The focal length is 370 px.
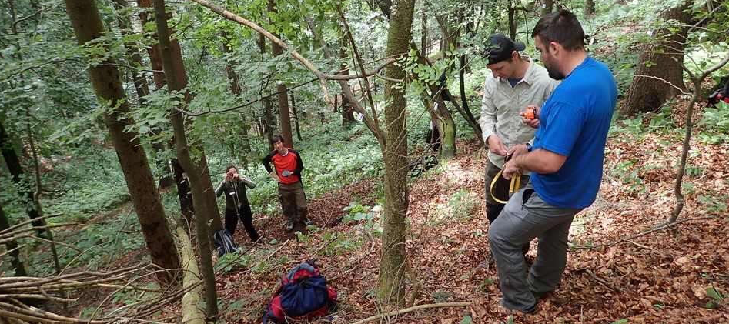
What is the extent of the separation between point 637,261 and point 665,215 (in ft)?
3.57

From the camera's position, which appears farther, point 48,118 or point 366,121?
point 48,118

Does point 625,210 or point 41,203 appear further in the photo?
point 41,203

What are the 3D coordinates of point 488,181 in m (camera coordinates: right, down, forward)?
(1.11, 0.17, 3.29)

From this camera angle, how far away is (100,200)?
14.2 metres

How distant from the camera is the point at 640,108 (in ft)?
22.2

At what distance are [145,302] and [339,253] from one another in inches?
99.7

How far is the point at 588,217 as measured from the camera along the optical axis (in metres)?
4.33

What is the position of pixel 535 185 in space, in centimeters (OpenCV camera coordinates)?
(112, 15, 242)

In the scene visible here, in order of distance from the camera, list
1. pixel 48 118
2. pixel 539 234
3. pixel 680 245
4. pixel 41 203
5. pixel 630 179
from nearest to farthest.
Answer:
pixel 539 234
pixel 680 245
pixel 630 179
pixel 48 118
pixel 41 203

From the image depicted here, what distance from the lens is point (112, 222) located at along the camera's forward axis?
9454mm

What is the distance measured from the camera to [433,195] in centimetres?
682

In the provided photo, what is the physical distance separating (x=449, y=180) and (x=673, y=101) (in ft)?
13.1

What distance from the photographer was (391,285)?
3.03 meters

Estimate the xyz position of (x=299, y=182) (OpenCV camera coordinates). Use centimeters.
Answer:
(-134, 43, 754)

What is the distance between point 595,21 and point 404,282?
42.2 ft

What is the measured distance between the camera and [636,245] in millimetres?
3381

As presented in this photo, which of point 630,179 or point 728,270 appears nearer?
point 728,270

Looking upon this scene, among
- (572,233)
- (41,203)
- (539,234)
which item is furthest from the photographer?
(41,203)

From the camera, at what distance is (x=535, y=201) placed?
240 cm

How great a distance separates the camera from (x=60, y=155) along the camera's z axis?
797cm

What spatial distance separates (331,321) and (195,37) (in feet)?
12.8

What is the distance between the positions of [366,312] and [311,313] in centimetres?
58
